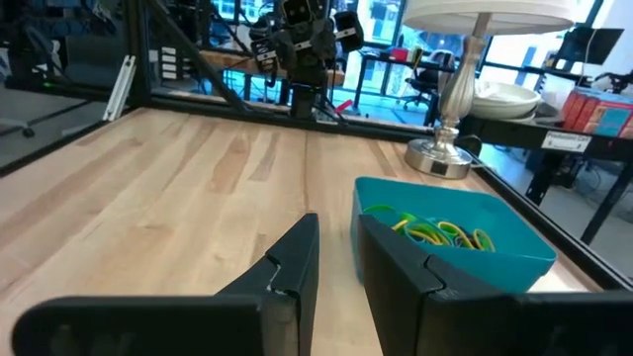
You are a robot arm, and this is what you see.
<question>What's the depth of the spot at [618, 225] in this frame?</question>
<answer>Its depth is about 239.6 centimetres.</answer>
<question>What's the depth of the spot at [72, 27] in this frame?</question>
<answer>Its depth is about 78.6 centimetres.</answer>
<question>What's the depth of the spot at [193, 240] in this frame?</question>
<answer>Its depth is about 34.1 centimetres.</answer>
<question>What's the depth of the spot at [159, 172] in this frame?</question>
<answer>Its depth is about 46.2 centimetres.</answer>
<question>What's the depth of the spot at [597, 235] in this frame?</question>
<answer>Its depth is about 220.6 centimetres.</answer>
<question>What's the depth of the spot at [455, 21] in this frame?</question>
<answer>Its depth is about 50.9 centimetres.</answer>
